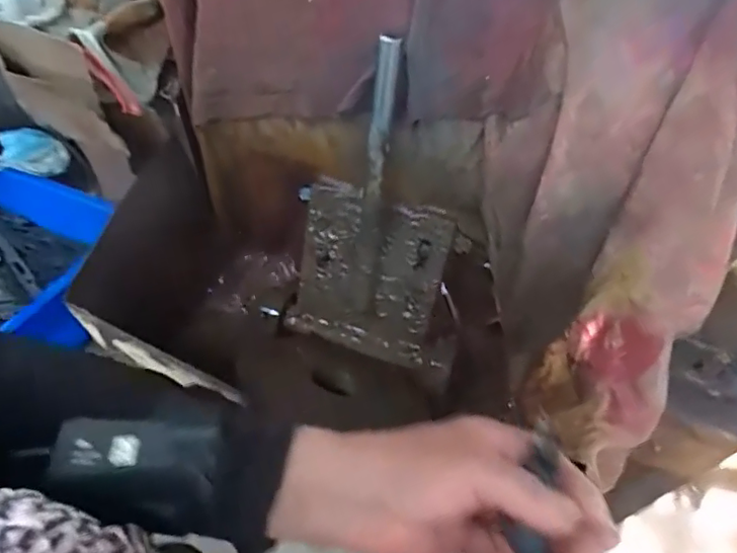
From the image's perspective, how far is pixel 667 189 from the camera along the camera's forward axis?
1.405 ft

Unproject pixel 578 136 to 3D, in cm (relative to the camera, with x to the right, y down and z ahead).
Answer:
(17.0, -11.3, 45.4)

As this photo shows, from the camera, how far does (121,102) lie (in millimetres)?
578

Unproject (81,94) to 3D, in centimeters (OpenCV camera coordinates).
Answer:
(-27.6, -17.5, 54.0)

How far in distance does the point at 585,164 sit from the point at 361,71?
20.1cm

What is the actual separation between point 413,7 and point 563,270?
263mm

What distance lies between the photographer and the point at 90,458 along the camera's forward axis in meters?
0.236

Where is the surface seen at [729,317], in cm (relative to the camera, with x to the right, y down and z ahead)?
(38.9, 4.4, 60.5)

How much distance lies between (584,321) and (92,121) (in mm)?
510

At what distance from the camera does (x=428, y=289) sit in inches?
22.95

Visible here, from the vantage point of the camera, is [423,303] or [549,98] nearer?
[549,98]

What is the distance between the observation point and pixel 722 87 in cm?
40.5

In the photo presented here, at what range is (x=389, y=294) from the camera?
0.597 metres

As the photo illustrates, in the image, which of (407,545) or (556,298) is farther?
(556,298)

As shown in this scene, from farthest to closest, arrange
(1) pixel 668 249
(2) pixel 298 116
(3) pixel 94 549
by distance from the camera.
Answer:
(2) pixel 298 116, (1) pixel 668 249, (3) pixel 94 549

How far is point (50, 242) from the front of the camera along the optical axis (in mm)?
744

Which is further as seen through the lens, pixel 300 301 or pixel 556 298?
pixel 300 301

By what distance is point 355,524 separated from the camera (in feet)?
0.880

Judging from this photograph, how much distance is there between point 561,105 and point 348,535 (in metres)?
0.356

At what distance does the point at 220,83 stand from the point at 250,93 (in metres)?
0.030

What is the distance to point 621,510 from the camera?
0.833m

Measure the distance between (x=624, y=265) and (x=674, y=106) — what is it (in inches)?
4.94

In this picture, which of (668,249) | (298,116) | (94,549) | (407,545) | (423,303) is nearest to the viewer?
(94,549)
